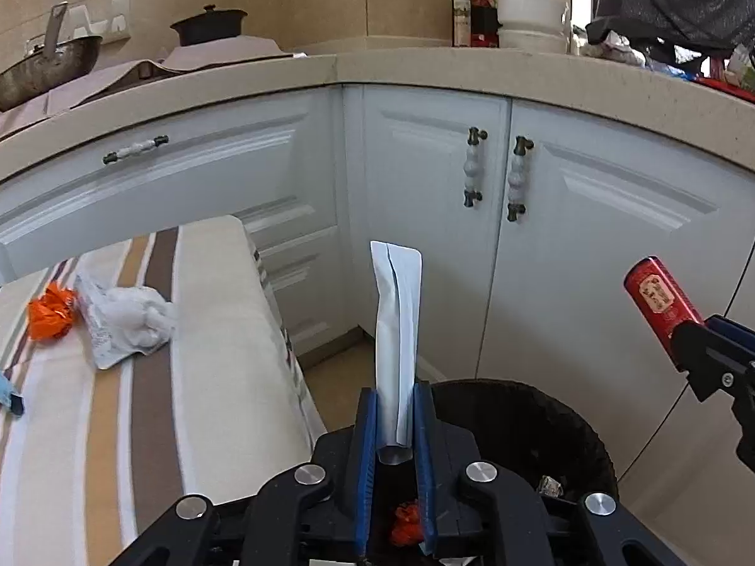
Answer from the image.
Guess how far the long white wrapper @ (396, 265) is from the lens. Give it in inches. 5.2 inches
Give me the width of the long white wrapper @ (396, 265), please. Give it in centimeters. 1.3 centimeters
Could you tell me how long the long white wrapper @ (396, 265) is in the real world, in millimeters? 72 millimeters
